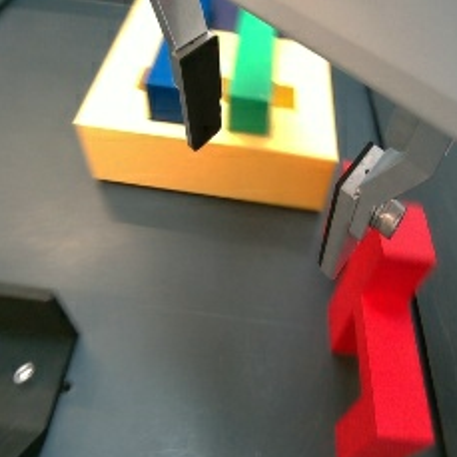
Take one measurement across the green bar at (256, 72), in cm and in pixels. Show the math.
True size ≈ 3.1 cm
Endpoints: (234, 70), (269, 74)
Size in the image = sqrt((269 - 234)^2 + (74 - 70)^2) = 35 px
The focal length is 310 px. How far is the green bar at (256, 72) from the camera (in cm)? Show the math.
Distance from the camera = focal length * true size / size in the image = 310 * 3.1 / 35 = 27.5 cm
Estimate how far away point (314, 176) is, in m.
0.283
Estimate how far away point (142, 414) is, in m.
0.219
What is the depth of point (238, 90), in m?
0.260
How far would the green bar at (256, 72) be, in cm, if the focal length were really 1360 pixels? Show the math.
Distance from the camera = focal length * true size / size in the image = 1360 * 3.1 / 35 = 120.5 cm
